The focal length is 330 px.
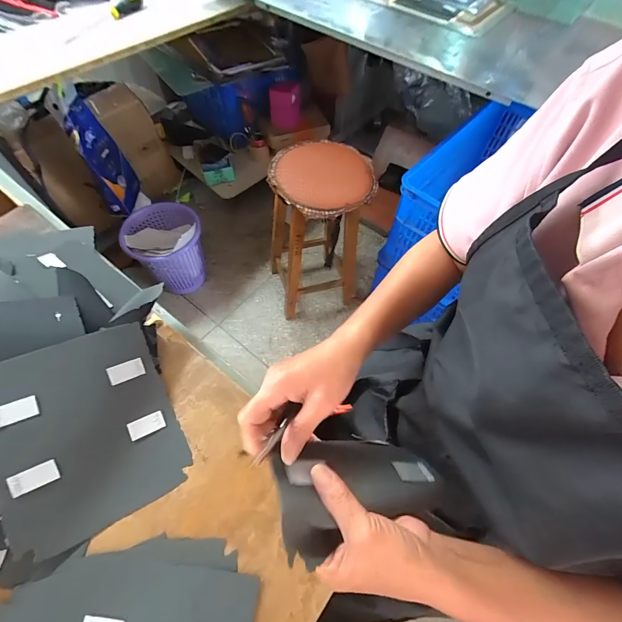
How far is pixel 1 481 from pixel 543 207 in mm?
506

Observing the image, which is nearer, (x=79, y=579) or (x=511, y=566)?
(x=511, y=566)

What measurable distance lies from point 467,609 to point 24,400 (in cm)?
42.6

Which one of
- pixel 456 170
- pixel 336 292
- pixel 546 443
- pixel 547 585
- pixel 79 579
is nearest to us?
pixel 546 443

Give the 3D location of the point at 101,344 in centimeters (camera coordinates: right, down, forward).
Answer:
(-23.8, 3.9, 37.2)

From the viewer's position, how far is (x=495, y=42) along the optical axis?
2.796 feet

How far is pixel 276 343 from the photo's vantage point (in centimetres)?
134.3

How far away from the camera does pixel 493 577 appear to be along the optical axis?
0.751ft

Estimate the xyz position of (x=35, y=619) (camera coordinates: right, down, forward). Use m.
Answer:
(-0.250, 0.280, 0.297)

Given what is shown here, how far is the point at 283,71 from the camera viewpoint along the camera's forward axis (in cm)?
129.2

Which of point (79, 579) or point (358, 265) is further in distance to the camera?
point (358, 265)

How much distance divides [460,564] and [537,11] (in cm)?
131.4

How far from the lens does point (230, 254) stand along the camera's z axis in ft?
5.41

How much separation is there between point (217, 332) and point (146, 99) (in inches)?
73.33

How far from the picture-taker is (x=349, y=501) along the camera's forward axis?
0.23 meters

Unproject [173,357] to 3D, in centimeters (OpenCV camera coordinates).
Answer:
(-18.5, 6.2, 44.0)

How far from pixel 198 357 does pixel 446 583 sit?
350 mm

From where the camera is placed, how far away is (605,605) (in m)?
0.22

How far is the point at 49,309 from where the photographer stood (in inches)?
15.82

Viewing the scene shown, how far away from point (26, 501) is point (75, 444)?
0.06m

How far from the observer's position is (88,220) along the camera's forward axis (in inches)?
61.58

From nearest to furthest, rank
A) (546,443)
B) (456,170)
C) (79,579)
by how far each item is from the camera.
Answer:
(546,443) < (79,579) < (456,170)

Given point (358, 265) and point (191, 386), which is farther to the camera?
point (358, 265)
